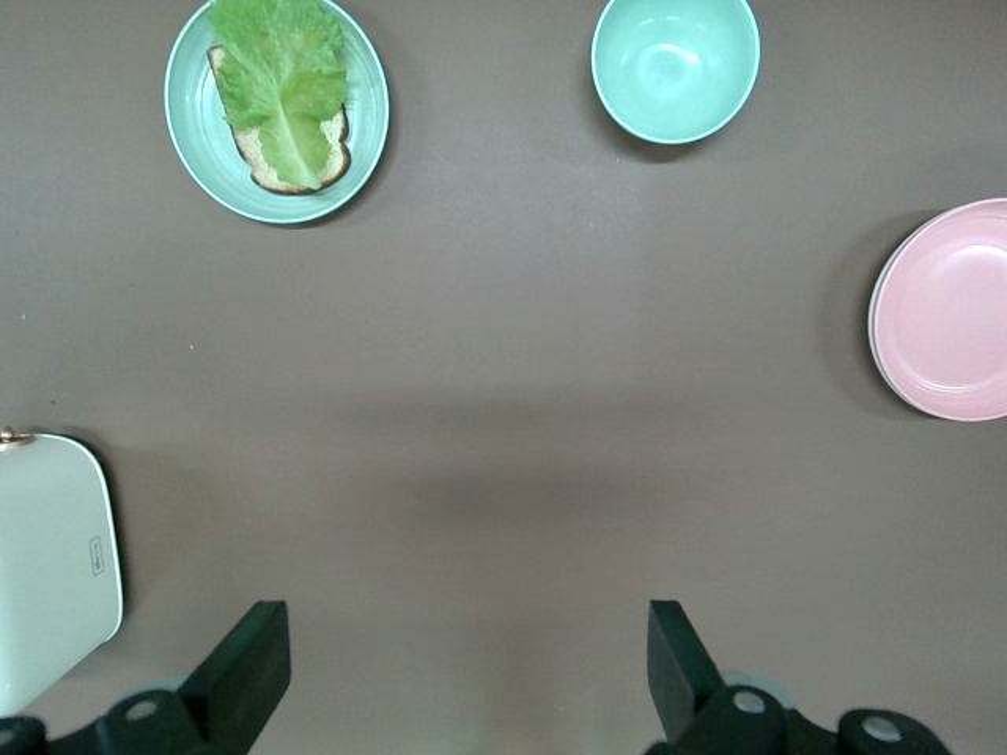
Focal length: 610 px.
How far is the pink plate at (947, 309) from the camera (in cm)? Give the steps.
True span ≈ 18.0 cm
Opposite edges: (936, 216), (936, 416)
Span in pixels = 416 − 216 = 200 px
Depth = focal length × true span / span in pixels = 610 × 18.0 / 200 = 54.9 cm
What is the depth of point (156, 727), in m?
0.10
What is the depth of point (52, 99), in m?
0.56
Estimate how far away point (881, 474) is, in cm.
59.4
